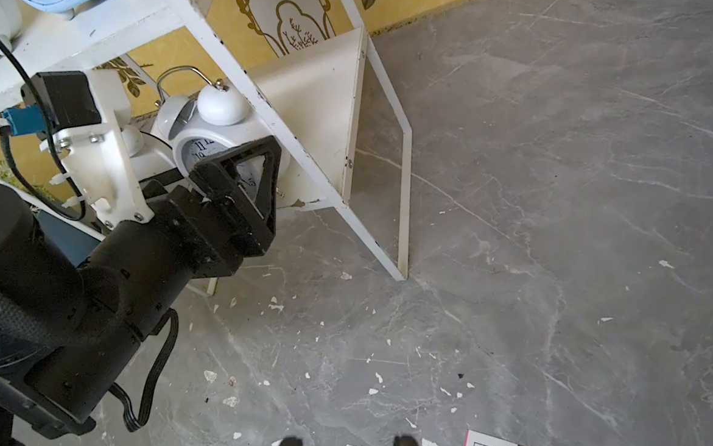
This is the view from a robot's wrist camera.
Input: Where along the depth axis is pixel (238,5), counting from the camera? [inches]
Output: around 30in
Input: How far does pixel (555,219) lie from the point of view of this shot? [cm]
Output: around 43cm
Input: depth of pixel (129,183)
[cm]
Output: around 22cm
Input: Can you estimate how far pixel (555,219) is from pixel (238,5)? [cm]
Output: around 65cm
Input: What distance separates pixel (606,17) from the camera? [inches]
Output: around 21in
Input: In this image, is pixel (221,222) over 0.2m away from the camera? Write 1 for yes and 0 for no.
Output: 1
